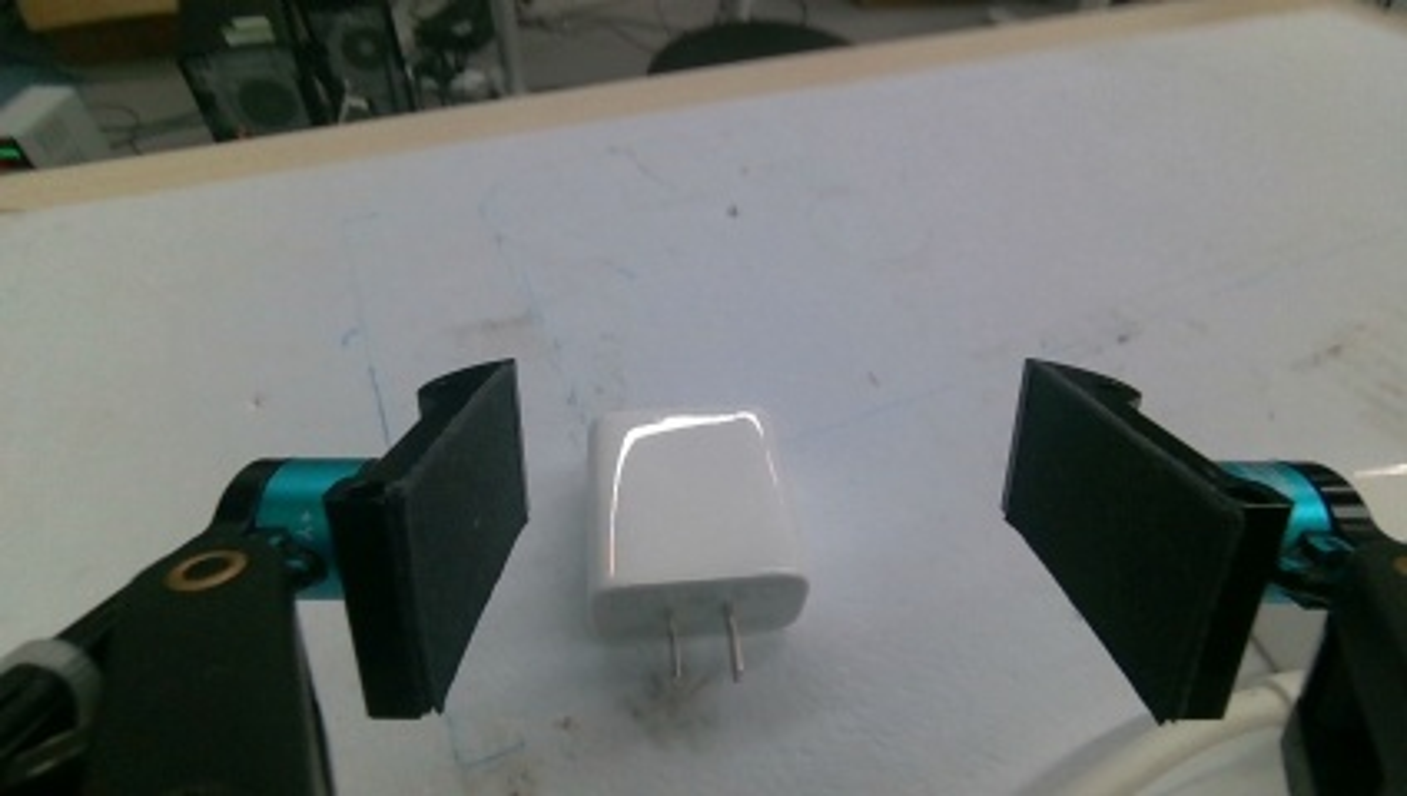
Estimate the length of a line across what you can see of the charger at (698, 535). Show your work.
Physical size ≈ 5.3 cm
Opposite edges: (698, 416), (698, 635)
Size in pixels = 635 - 416 = 219 px
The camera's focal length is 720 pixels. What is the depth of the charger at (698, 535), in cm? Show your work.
Distance = focal length * physical size / size in pixels = 720 * 5.3 / 219 = 17.4 cm
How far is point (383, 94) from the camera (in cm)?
140.5
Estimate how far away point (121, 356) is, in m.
0.223
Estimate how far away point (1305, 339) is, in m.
0.254
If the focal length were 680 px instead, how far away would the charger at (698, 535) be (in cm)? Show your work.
Distance = focal length * physical size / size in pixels = 680 * 5.3 / 219 = 16.5 cm
